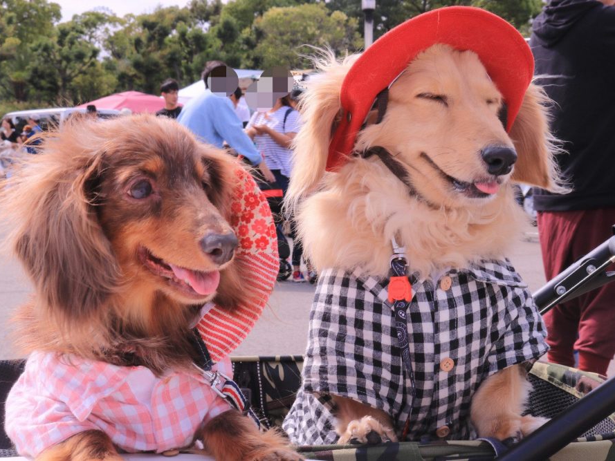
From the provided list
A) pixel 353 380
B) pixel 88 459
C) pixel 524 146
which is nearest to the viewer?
pixel 88 459

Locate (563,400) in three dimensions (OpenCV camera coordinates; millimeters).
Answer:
(915, 608, 2382)

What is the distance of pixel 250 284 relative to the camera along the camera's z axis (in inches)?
77.4

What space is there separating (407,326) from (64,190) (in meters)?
1.03

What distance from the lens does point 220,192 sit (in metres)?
1.96

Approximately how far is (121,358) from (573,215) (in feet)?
7.78

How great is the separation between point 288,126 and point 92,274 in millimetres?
5275

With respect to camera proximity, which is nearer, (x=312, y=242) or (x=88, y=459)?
(x=88, y=459)

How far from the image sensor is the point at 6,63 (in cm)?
4553

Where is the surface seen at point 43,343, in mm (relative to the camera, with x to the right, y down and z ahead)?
(-709, 305, 1769)

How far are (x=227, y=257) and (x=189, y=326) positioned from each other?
392 millimetres

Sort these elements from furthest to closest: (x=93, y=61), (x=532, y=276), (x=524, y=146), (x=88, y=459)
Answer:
1. (x=93, y=61)
2. (x=532, y=276)
3. (x=524, y=146)
4. (x=88, y=459)

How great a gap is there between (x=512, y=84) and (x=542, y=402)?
1.16 metres

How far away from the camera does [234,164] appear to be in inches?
78.9

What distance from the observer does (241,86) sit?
823 cm

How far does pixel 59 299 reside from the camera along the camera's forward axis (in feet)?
5.34

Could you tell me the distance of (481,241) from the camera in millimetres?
2136

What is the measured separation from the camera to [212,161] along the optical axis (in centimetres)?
197

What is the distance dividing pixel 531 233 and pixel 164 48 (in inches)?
1718

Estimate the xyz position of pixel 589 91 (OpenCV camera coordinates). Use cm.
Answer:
(135, -66, 318)

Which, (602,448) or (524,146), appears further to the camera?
(524,146)

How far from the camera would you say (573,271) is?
2.33m

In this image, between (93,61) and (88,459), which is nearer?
(88,459)
